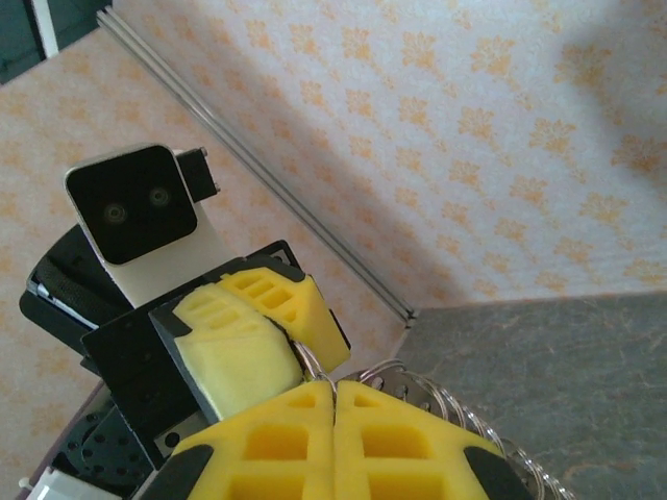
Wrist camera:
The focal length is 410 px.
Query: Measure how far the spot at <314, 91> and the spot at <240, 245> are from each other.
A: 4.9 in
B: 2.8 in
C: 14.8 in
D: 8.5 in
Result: C
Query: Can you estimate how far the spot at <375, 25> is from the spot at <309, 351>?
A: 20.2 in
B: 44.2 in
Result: A
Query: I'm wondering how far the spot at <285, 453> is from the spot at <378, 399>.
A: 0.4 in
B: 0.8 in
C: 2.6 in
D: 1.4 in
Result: B
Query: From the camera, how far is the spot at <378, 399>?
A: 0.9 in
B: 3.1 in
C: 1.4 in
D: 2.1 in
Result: B
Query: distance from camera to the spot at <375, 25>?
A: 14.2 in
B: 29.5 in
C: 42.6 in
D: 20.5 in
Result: D
